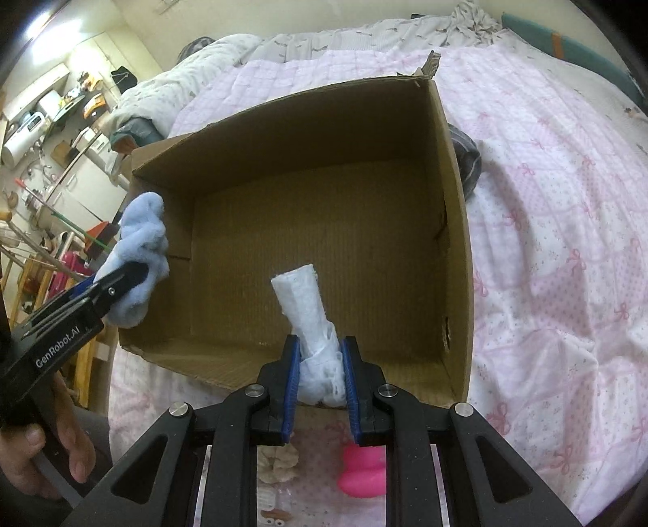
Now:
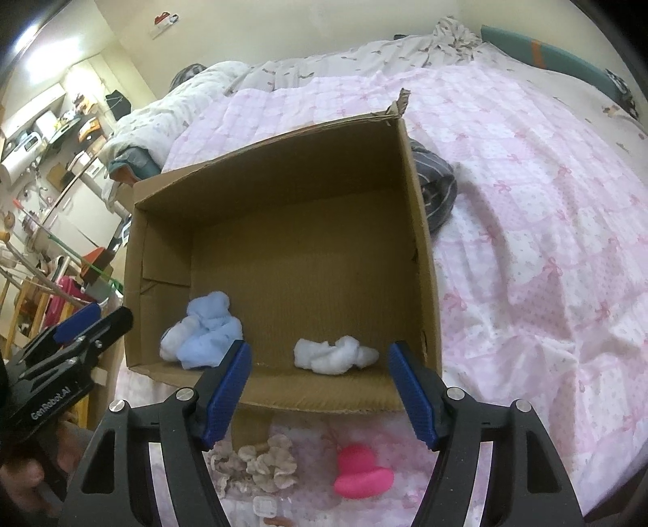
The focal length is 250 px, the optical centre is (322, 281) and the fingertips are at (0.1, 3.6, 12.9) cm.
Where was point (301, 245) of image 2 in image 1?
[311, 215]
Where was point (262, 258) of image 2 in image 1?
[268, 229]
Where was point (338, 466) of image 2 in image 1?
[343, 459]
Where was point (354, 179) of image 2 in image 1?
[373, 146]
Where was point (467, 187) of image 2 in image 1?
[491, 166]
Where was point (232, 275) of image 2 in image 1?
[235, 246]
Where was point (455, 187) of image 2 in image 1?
[479, 164]
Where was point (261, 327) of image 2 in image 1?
[262, 304]
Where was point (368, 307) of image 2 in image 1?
[382, 287]
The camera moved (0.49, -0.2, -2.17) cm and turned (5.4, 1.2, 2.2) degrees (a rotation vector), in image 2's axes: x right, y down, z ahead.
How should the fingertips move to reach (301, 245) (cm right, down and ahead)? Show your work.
Same point in image 1: (311, 215)
Lens distortion: small
With the camera's turn undone = (311, 215) rotated by (-5.4, -1.2, -2.2) degrees = (304, 240)
Parallax in y = 240 - 245 = -5 px, too small to triangulate
Estimated depth ≈ 25.2 cm
Right of the camera = (x - centre x) * depth / focal length = (301 - 322) * 25.2 / 250 = -2.1 cm
Down from the camera = (y - centre y) * depth / focal length = (245 - 281) * 25.2 / 250 = -3.6 cm
From the fingertips = (right, down, depth) - fingertips = (-2.1, -3.6, 25.2) - (0.1, 3.6, 12.9) = (-2.2, -7.2, 12.3) cm
If I closed now, would that point be between the fingertips? no
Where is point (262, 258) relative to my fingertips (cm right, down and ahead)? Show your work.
Same point in image 1: (268, 229)
Lens distortion: small
With the camera's turn undone = (268, 229) rotated by (-5.4, -1.2, -2.2) degrees = (262, 255)
Parallax in y = 255 - 258 = -3 px, too small to triangulate
Estimated depth ≈ 26.4 cm
Right of the camera = (x - centre x) * depth / focal length = (262 - 322) * 26.4 / 250 = -6.3 cm
Down from the camera = (y - centre y) * depth / focal length = (258 - 281) * 26.4 / 250 = -2.4 cm
From the fingertips = (right, down, depth) - fingertips = (-6.3, -2.4, 26.4) - (0.1, 3.6, 12.9) = (-6.4, -6.0, 13.5) cm
If I closed now, would that point be between the fingertips? no
